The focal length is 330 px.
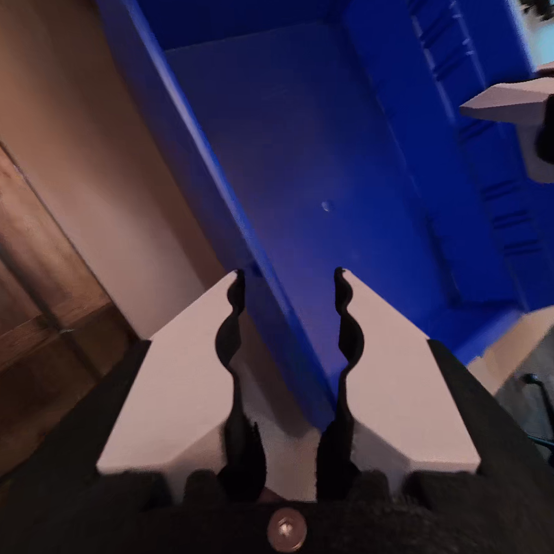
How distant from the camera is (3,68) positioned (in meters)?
0.20

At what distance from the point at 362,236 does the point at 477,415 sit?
206 mm

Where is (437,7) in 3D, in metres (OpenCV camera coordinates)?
(0.107, -0.174, 0.225)

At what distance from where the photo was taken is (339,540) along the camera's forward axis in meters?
0.04

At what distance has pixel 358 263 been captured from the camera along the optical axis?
259mm

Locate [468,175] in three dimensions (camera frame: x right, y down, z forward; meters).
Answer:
(0.148, -0.076, 0.250)

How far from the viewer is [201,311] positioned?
0.342 feet

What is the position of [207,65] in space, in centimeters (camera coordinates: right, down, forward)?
(-4.5, -13.8, 23.4)

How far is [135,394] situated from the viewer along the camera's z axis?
0.250 ft

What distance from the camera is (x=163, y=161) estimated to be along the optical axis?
0.22m

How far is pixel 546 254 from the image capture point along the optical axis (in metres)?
0.23

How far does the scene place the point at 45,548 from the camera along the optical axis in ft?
0.16

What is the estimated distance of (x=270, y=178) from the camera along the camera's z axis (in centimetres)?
24.0
